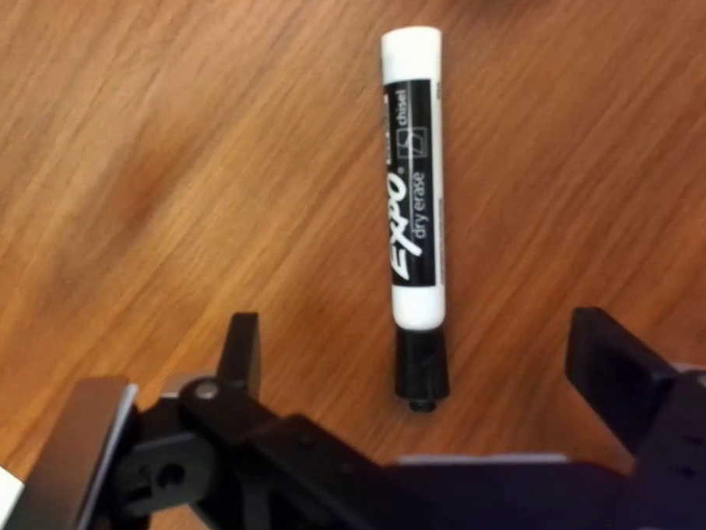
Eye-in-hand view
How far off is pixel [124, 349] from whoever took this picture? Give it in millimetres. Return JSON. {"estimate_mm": 200}
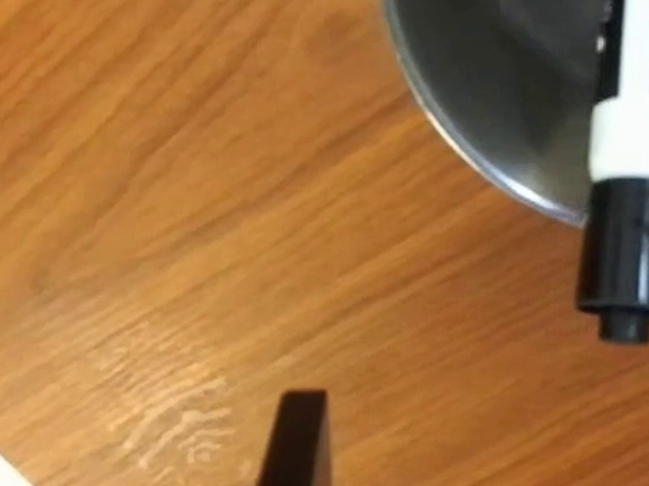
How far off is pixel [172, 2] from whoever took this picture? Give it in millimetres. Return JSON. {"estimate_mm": 264}
